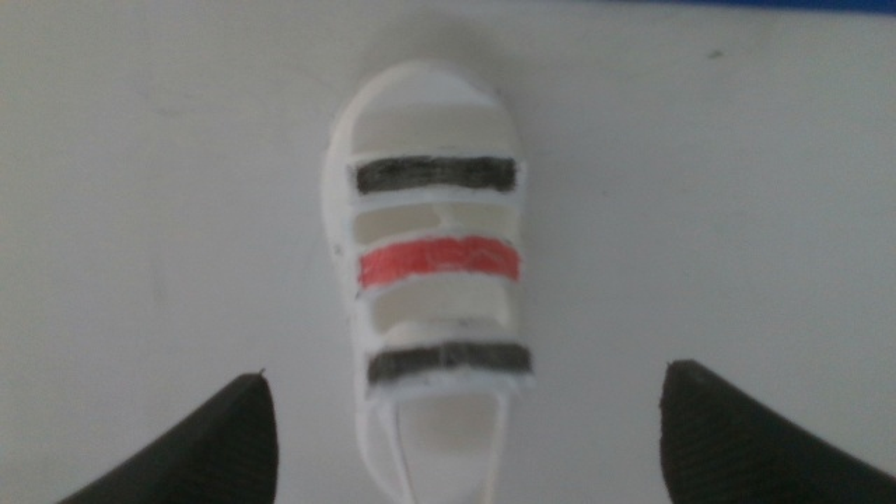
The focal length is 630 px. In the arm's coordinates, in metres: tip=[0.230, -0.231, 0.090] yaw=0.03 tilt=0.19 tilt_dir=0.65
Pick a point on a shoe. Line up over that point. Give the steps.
Shoe: pixel (436, 280)
Going straight down, the gripper lands at: (449, 344)
Gap right in the picture ≈ -0.002 m
Gap up in the picture ≈ 0.014 m
Picture right, in the arm's axes = (cos(yaw), sin(yaw)) = (cos(0.03), sin(0.03)) = (1.000, 0.030)
Picture up, in the arm's axes = (-sin(yaw), cos(yaw)) = (-0.030, 1.000)
Move = gap right × picture right + gap up × picture up = -0.002 × (1.000, 0.030) + 0.014 × (-0.030, 1.000) = (-0.002, 0.014) m
New position = tip + move = (0.230, -0.231) + (-0.002, 0.014) = (0.228, -0.217) m
Distance to move = √((-0.002)² + 0.014²) = 0.014 m
Lined up before the move (within 0.02 m)? 0.014 < 0.02, so yes
